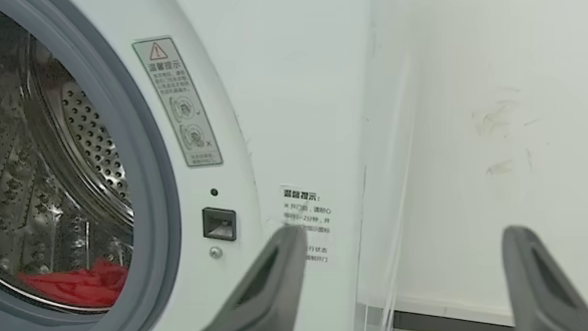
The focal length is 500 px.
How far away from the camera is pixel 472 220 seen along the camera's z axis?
0.910 metres

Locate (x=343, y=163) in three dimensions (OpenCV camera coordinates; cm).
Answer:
(3.0, -0.1, 29.5)

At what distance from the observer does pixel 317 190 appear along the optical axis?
0.997 feet

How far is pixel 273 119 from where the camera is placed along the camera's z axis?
300 mm

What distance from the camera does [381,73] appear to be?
1.032 ft

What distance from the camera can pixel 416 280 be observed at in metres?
0.982

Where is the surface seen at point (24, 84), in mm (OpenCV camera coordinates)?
(-380, -113, 808)

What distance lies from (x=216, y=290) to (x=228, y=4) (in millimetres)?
199

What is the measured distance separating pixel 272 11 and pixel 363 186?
4.30 inches

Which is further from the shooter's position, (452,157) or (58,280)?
(452,157)

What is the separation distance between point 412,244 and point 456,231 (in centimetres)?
9.0

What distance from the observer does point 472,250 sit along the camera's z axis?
3.032 feet

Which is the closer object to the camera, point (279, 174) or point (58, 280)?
point (279, 174)

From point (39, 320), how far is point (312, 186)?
0.362 meters

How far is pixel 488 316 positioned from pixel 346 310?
2.416 ft

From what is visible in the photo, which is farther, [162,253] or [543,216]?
[543,216]

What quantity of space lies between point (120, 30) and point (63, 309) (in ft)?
1.090

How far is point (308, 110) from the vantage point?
292 mm

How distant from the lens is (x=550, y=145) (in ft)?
2.708

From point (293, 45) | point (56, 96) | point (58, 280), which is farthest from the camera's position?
point (56, 96)

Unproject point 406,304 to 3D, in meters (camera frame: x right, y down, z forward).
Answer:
(0.232, 0.289, 0.987)

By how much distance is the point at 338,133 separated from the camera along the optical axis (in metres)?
0.290

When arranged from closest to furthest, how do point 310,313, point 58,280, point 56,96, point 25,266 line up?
point 310,313, point 58,280, point 25,266, point 56,96
